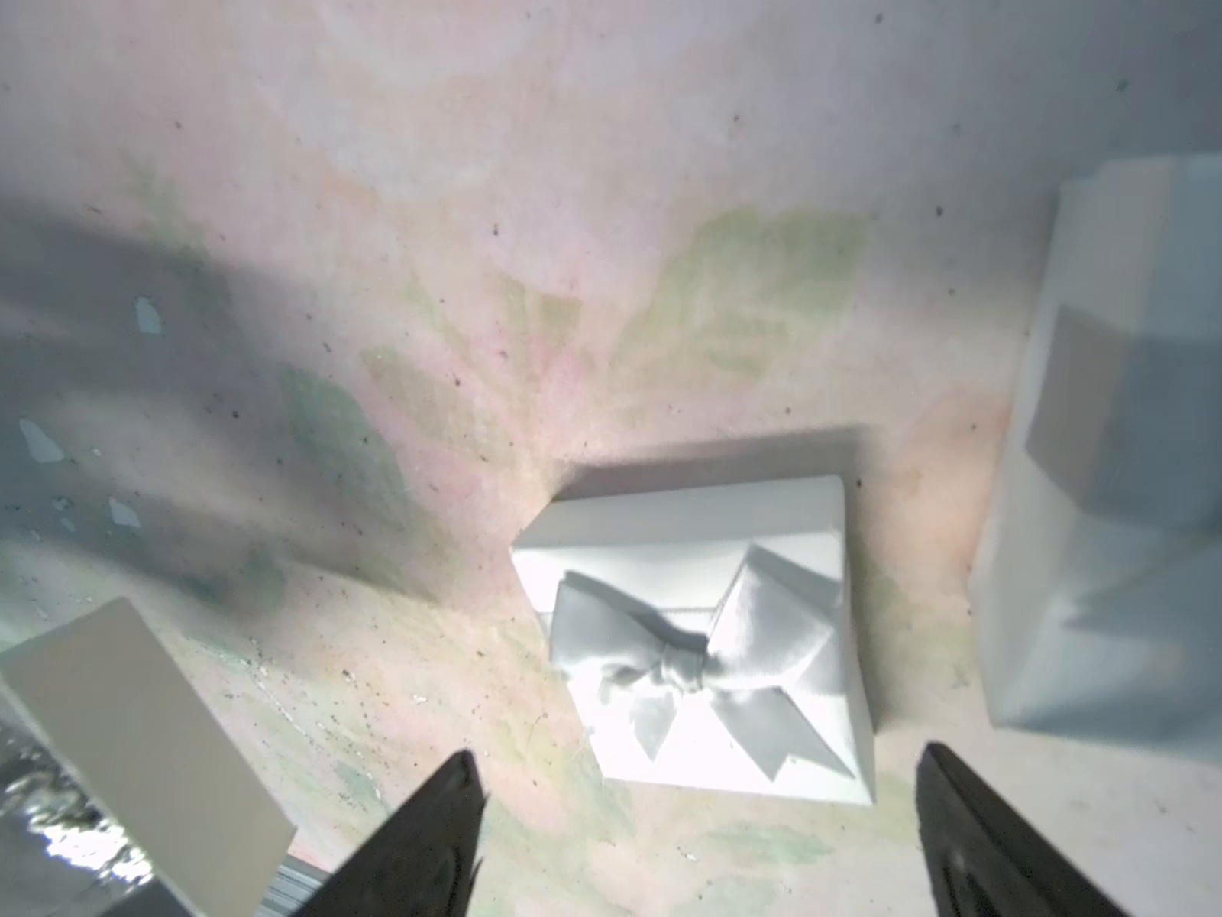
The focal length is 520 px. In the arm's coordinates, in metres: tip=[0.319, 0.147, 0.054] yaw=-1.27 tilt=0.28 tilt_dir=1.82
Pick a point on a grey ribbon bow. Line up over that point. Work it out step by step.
Grey ribbon bow: at (773, 635)
Spot straight below the gripper: (713, 687)
Gap right in the image ≈ 0.011 m
Gap up in the image ≈ 0.014 m
Image right, in the arm's axes = (cos(yaw), sin(yaw)) = (cos(-1.27), sin(-1.27)) = (0.296, -0.955)
Image up, in the arm's axes = (-sin(yaw), cos(yaw)) = (0.955, 0.296)
Move = gap right × image right + gap up × image up = 0.011 × (0.296, -0.955) + 0.014 × (0.955, 0.296) = (0.017, -0.006) m
Goal = tip + move = (0.319, 0.147) + (0.017, -0.006) = (0.336, 0.141) m
Distance to move = √(0.017² + (-0.006)²) = 0.018 m
Lined up to begin with (within 0.02 m)? 0.018 < 0.02, so yes
